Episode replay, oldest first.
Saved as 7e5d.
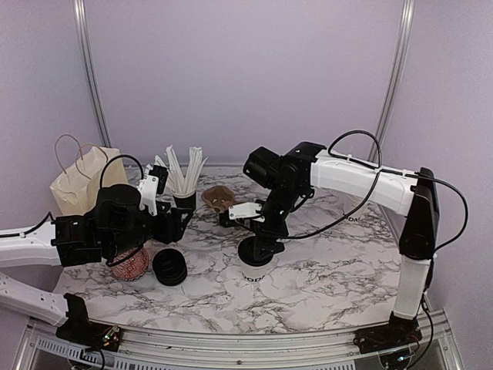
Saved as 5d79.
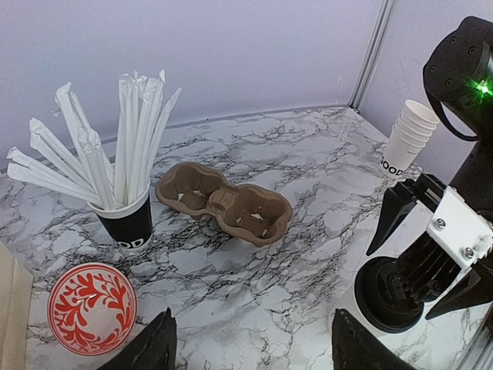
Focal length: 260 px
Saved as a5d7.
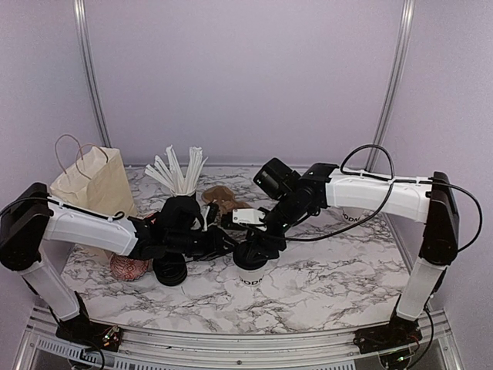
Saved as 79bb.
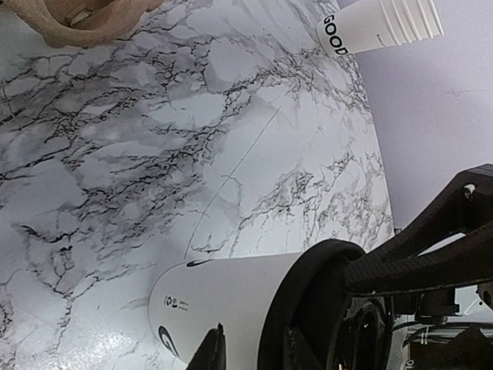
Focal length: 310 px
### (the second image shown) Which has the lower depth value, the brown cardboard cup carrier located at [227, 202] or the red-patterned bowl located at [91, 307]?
the red-patterned bowl

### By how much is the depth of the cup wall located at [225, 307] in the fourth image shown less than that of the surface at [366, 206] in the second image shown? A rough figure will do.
38 cm

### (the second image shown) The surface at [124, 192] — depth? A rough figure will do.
31 cm

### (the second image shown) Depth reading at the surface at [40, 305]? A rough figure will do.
26 cm

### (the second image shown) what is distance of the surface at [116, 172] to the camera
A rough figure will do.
31 cm

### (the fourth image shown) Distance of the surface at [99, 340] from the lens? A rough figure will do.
14 cm

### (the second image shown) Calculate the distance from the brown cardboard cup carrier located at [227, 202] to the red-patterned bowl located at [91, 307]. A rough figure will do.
25 cm

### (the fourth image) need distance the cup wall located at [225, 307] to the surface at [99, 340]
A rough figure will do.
9 cm

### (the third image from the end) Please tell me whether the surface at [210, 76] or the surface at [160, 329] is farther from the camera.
the surface at [210, 76]

